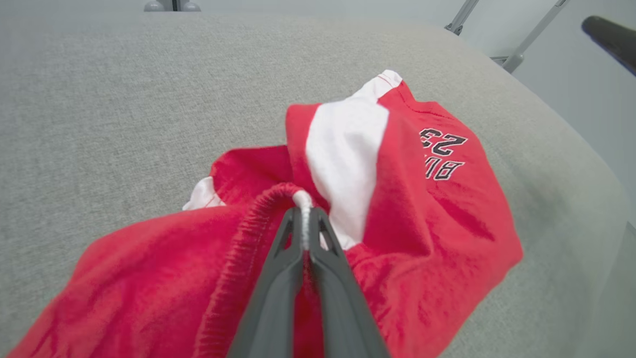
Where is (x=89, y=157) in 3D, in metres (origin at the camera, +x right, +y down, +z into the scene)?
(-0.130, -0.013, 0.144)

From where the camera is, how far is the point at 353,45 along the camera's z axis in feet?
1.13

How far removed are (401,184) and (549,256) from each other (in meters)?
0.22

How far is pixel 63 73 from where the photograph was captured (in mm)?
178

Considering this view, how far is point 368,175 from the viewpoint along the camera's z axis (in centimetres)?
11.1

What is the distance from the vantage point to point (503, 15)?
1.15m

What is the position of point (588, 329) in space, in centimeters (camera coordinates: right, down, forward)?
(21.6, 12.0, 19.5)

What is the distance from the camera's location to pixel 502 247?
5.60 inches

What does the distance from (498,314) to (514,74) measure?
1227 millimetres

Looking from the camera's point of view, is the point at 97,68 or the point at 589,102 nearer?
the point at 97,68

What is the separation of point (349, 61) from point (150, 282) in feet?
0.95

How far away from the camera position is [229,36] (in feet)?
0.90

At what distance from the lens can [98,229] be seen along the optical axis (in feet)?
0.41

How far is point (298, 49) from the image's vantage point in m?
0.29

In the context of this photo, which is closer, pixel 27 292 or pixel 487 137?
pixel 27 292

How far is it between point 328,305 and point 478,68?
50.2cm

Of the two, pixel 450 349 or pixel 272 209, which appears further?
pixel 450 349

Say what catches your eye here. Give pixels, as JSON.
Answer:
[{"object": "elastic waistband", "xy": [247, 234]}]
